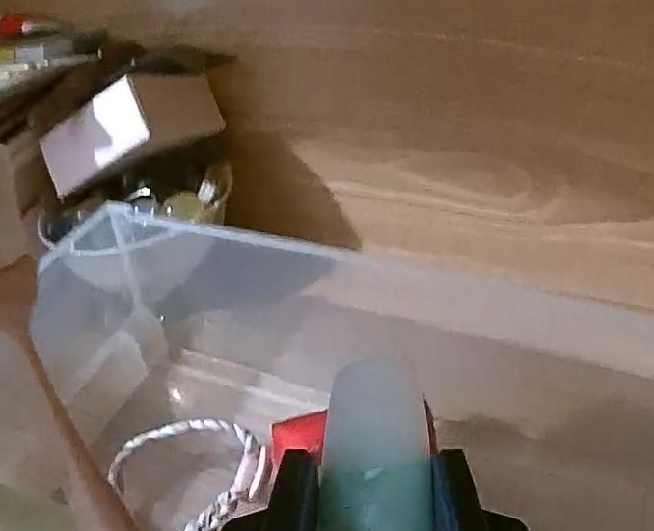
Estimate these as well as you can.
How far from pixel x=524, y=507 is pixel x=367, y=378, in cm? Answer in JSON.
=> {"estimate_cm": 11.9}
Need the farther of pixel x=96, y=314 and pixel x=70, y=53 from the camera. Answer in JSON.
=> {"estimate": "pixel x=70, y=53"}
Find the real distance, not the image one, between pixel x=96, y=314 and pixel x=463, y=212. In cm, please. Answer in JSON.
=> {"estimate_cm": 18.8}
Which is farther from the spot the photo was taken from, pixel x=463, y=212 or pixel x=577, y=79? Answer in JSON.
=> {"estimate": "pixel x=463, y=212"}
Could you estimate how far pixel x=524, y=507 is from the camera, in cm? Answer in JSON.
=> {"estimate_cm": 20.3}
What depth does the camera see pixel x=557, y=85 at, in cm? Answer in JSON.
=> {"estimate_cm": 25.1}
Estimate the real-world distance between pixel x=557, y=85 and pixel x=577, y=79. In cm, please. Answer in JSON.
=> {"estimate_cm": 1.0}
Say the depth of pixel x=367, y=378. In cm, please. Answer in JSON.
=> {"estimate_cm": 12.9}
